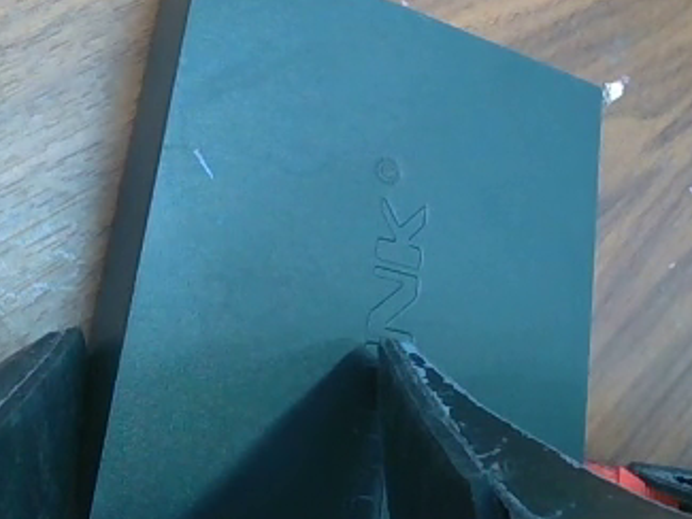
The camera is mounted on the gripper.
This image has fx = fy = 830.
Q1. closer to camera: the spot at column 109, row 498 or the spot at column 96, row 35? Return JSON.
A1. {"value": "spot at column 109, row 498"}

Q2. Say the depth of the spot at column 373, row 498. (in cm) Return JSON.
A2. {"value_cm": 14.9}

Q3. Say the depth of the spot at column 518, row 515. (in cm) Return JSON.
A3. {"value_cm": 7.5}

